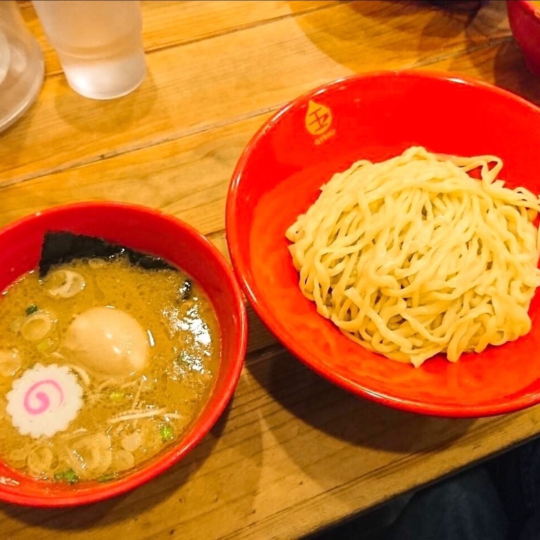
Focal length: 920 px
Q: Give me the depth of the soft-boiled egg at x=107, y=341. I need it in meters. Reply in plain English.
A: The soft-boiled egg at x=107, y=341 is at a depth of 0.520m.
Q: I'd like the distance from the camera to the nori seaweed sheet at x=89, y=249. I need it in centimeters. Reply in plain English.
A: The camera is separated from the nori seaweed sheet at x=89, y=249 by 54.8cm.
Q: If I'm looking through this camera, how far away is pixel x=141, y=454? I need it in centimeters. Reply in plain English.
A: The estimated depth of pixel x=141, y=454 from the camera is 49.3cm.
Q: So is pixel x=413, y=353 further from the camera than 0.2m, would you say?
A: Yep.
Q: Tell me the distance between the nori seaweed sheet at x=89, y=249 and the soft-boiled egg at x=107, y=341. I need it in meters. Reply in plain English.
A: Measured point to point, the nori seaweed sheet at x=89, y=249 and the soft-boiled egg at x=107, y=341 are 0.062m apart.
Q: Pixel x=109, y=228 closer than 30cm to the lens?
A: Nope.
